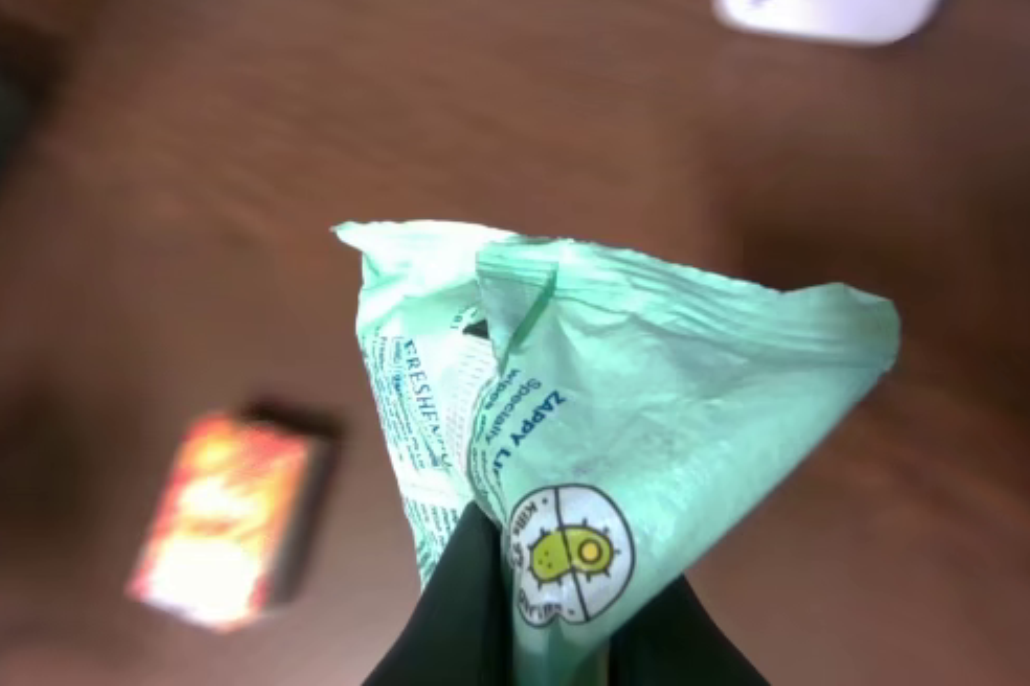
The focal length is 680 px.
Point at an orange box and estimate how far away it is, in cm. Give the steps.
Location: (214, 574)
Opposite edges: (197, 621), (271, 419)
Size in the image = √((271 − 197)² + (621 − 419)²) = 215 px
Actual size ≈ 8.1 cm
Depth = focal length × actual size / size in the image = 680 × 8.1 / 215 = 25.6 cm
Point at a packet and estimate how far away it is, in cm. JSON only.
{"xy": [614, 385], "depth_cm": 8.1}
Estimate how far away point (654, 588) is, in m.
0.068
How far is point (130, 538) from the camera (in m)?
0.304
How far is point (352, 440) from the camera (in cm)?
30.0
